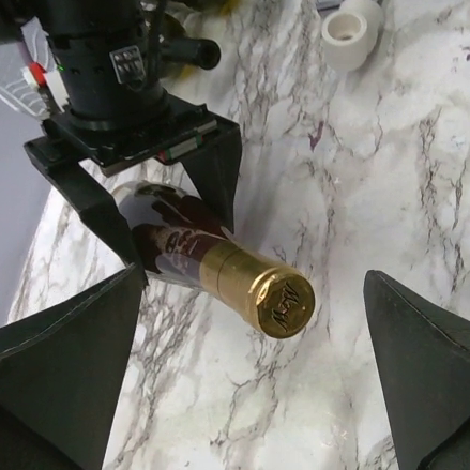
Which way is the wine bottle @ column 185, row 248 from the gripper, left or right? Left
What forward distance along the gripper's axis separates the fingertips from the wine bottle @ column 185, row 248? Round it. Approximately 6 centimetres
